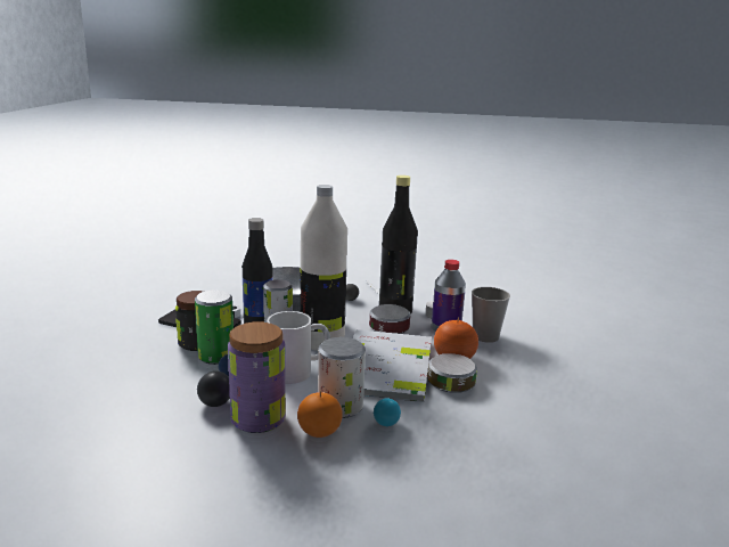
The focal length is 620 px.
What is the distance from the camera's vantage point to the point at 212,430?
944 millimetres

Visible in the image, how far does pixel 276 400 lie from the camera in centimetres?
93.1

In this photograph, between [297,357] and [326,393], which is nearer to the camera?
[326,393]

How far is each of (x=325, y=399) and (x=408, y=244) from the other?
0.48 meters

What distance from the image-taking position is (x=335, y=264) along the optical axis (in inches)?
45.02

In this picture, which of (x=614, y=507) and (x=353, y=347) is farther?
(x=353, y=347)

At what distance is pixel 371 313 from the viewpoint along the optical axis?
50.64 inches

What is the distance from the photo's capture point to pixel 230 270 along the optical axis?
1588 millimetres

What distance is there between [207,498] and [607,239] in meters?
1.57

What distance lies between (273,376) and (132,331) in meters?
0.47

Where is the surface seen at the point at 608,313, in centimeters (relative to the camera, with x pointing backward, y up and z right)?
(-141.7, -9.2, 55.5)

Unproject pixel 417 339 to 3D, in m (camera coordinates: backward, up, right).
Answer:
(-1.230, -0.129, 0.104)

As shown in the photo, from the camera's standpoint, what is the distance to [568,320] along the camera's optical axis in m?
1.37

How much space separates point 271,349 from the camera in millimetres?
900

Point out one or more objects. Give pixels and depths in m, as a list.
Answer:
- can (452,373): 1.064 m
- mug (297,343): 1.056 m
- ball (386,411): 0.947 m
- jar (256,376): 0.901 m

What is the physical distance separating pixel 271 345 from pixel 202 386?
0.16m

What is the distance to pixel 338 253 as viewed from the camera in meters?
1.14

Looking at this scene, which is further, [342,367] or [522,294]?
[522,294]
